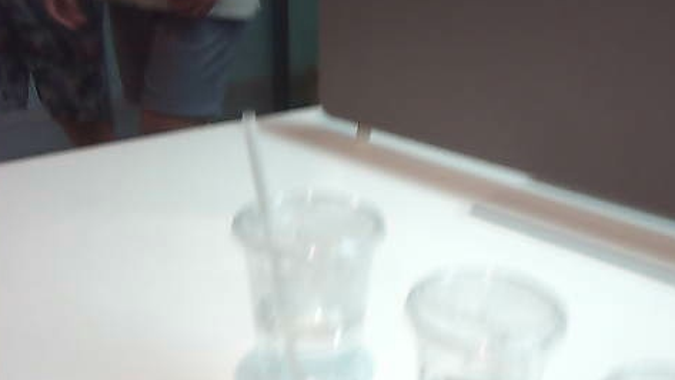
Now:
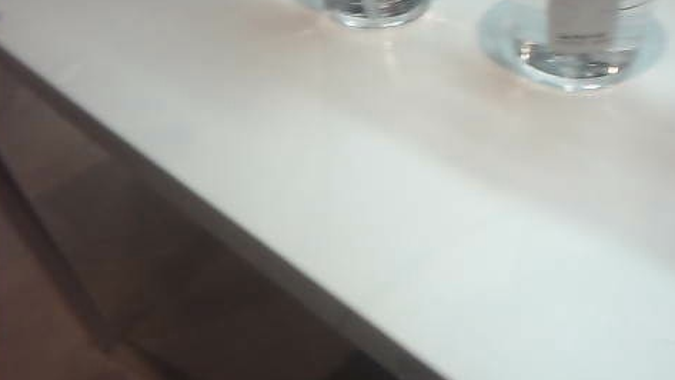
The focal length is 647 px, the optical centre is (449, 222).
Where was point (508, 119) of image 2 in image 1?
out of view
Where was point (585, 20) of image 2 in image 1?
out of view
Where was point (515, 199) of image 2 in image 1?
out of view
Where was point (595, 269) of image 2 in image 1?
out of view
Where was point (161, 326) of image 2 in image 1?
out of view
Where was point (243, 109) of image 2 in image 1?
out of view
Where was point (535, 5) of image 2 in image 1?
out of view
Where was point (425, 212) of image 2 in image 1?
out of view
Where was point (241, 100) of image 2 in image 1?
out of view
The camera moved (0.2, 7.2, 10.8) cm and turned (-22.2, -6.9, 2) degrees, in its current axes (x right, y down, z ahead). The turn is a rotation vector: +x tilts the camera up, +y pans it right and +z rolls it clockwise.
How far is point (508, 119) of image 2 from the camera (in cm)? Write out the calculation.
Same point in image 1: out of view, so can't triangulate
Depth ~ 30.6 cm
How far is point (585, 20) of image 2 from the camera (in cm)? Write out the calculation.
Same point in image 1: out of view, so can't triangulate
Depth ~ 29.5 cm
